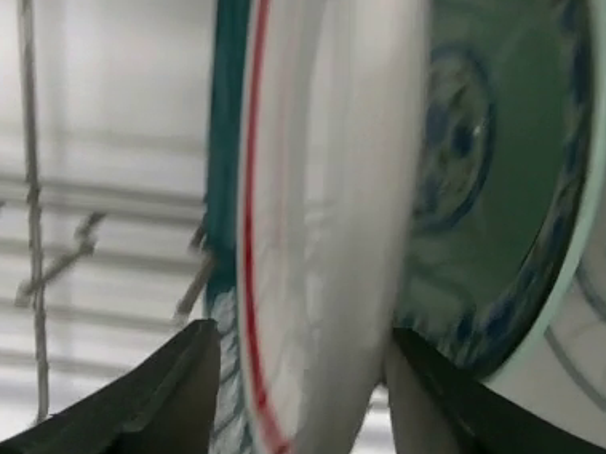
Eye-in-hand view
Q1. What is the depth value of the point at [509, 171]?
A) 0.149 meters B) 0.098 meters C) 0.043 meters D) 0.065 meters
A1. A

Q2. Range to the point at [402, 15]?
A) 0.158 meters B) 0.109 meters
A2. B

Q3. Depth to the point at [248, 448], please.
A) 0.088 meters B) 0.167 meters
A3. B

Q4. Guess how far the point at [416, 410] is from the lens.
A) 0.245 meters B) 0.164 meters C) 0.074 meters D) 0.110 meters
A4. D

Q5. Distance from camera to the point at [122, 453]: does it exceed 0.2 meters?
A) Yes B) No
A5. B

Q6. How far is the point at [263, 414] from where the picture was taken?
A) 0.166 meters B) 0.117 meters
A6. A

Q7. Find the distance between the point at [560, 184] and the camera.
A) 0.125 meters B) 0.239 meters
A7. A

